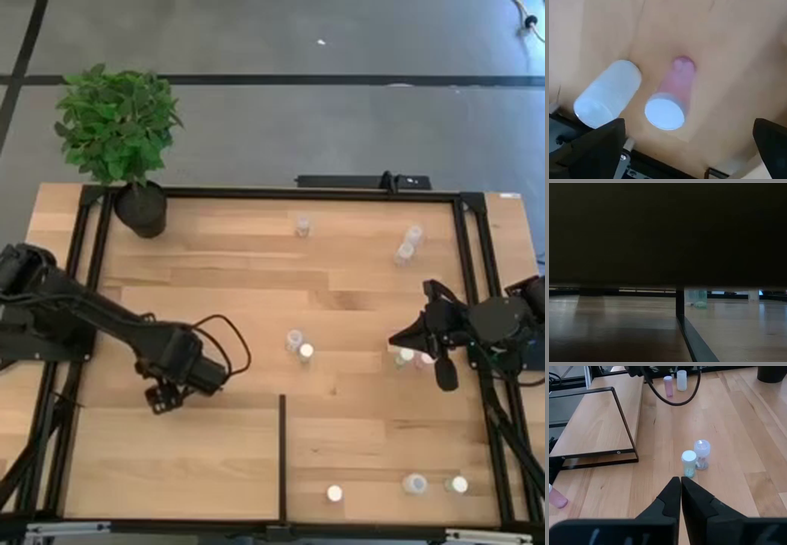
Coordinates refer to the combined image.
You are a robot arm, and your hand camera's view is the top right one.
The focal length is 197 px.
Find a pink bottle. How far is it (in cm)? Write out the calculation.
Pixel: (671, 97)
Endpoints: (657, 88), (690, 97)
Span in pixels = √((690 − 657)² + (97 − 88)²) = 34 px
Physical span ≈ 2.2 cm
Distance from the camera = focal length × physical span ÷ span in pixels = 197 × 2.2 ÷ 34 = 12.7 cm
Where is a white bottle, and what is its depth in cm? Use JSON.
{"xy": [608, 97], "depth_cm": 14.6}
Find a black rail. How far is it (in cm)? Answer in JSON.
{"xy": [663, 165], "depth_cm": 26.8}
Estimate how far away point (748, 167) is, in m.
0.17
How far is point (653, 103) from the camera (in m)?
0.12
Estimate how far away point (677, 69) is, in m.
0.15
